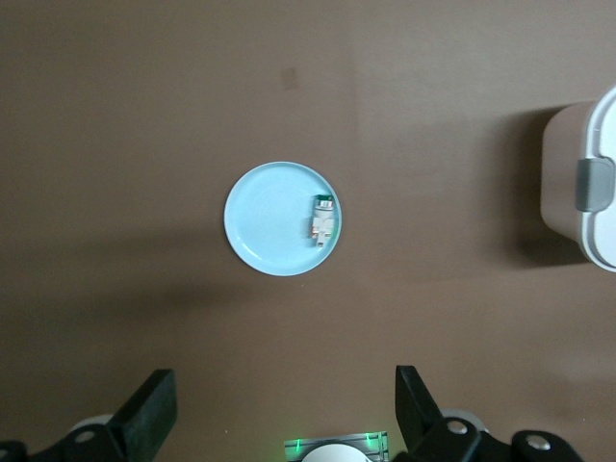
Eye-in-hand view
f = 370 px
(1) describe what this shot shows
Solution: A light blue round plate with a small white and green item on it sits on a brown surface, with a white container at the right and black gripper parts at the bottom.
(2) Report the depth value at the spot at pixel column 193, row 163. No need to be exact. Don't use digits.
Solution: Fifty-nine centimetres
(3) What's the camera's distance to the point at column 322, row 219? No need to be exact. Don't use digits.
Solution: Fifty-eight centimetres
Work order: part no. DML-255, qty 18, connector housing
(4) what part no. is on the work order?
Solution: DML-255
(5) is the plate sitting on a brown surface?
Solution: Yes, it is.
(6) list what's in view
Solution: Blue plate, small white-and-green item, white container with grey latch, black gripper fingers, brown surface
